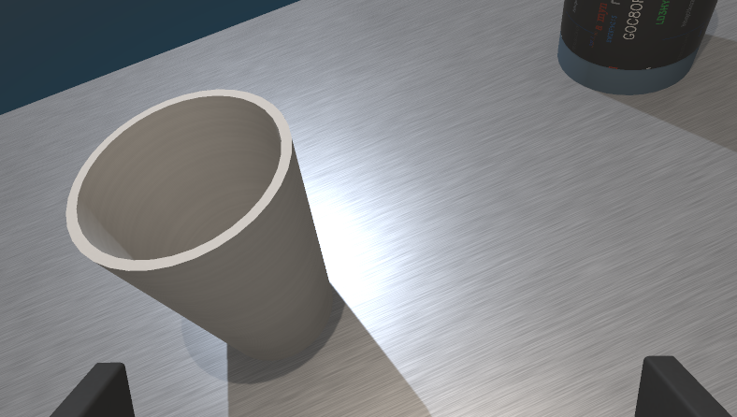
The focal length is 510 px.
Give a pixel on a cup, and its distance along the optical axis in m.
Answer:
[195, 197], 0.183 m

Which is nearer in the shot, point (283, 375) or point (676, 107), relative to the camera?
point (283, 375)

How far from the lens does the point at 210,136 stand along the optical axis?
0.555 feet

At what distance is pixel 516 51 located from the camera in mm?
277

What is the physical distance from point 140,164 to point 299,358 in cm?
9.1

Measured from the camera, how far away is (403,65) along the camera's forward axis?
28.8cm

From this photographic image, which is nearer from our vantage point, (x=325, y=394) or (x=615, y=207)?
(x=325, y=394)

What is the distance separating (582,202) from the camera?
0.698 ft

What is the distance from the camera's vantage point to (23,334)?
0.224 metres

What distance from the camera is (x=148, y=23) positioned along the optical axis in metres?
1.868

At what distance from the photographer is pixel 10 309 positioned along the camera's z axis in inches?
9.22

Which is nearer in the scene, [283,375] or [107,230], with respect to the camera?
[107,230]

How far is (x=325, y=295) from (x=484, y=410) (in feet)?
0.224

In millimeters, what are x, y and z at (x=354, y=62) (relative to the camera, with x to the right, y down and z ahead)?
(-8, -86, 298)

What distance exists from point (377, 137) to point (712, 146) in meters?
0.148

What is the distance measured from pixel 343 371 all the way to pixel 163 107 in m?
0.111

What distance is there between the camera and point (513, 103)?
0.254 meters

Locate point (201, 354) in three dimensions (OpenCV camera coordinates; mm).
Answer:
(-67, 59, 202)
